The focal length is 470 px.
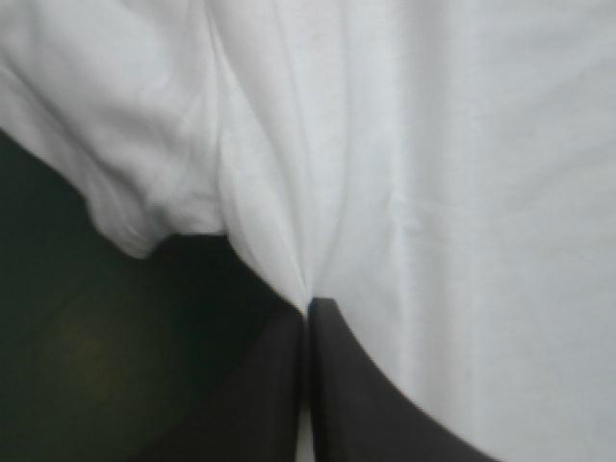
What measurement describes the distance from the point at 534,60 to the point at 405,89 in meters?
0.06

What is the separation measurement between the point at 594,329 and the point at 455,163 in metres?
0.09

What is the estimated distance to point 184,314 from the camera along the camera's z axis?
18.6cm

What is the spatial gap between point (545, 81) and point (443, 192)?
2.46 inches

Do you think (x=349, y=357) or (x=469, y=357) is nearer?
(x=349, y=357)

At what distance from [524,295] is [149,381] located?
154mm

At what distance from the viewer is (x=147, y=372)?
0.614ft

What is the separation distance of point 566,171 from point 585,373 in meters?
0.09

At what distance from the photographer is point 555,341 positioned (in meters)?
0.20

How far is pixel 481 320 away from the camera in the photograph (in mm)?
191

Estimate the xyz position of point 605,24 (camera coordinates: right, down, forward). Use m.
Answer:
(0.122, -0.074, 0.194)

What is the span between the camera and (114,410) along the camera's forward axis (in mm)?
188

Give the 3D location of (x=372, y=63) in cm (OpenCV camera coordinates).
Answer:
(2.6, -5.5, 18.2)

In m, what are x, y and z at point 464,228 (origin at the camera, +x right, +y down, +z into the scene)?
(0.064, 0.008, 0.189)

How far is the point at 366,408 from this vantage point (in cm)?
7.1

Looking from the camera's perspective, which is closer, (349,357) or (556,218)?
(349,357)

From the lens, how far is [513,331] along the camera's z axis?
19.5 cm

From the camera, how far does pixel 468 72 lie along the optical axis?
189mm

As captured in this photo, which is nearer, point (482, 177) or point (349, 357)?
point (349, 357)

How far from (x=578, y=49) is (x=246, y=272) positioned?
16.0cm

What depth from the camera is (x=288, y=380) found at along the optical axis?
8.1cm
